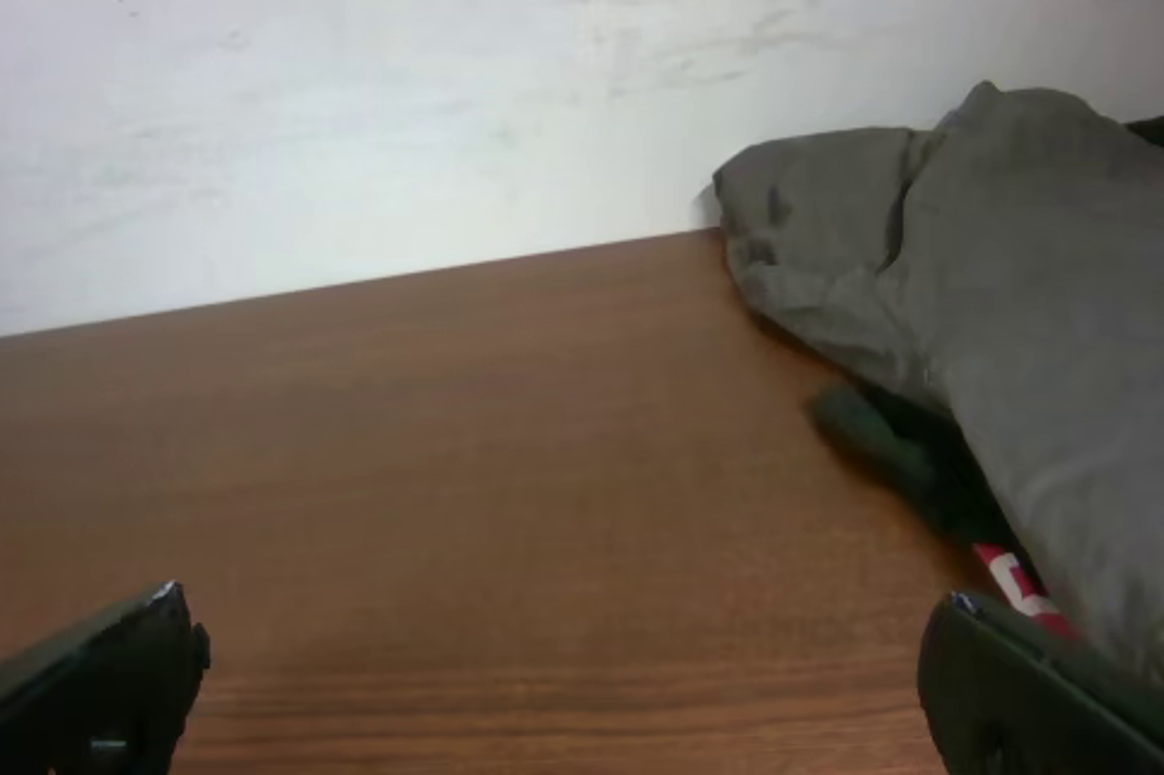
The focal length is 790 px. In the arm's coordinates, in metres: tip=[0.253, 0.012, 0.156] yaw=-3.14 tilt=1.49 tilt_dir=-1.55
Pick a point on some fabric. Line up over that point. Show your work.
Fabric: at (1073, 288)
Going straight down, the gripper lands: below the picture
Gap right in the picture ≈ 0.218 m
Gap up in the picture ≈ 0.261 m
Picture right, in the arm's axes = (cos(yaw), sin(yaw)) = (cos(-3.14), sin(-3.14)) = (-1.000, -0.002)
Picture up, in the arm's axes = (-sin(yaw), cos(yaw)) = (0.002, -1.000)
Move = gap right · picture right + gap up · picture up = 0.218 · (-1.000, -0.002) + 0.261 · (0.002, -1.000) = (-0.217, -0.261) m
Target = tip + move = (0.253, 0.012) + (-0.217, -0.261) = (0.036, -0.249) m
Length of the move = √((-0.217)² + (-0.261)²) = 0.339 m
Already lined up (within 0.02 m)? 0.339 ≥ 0.02, so no
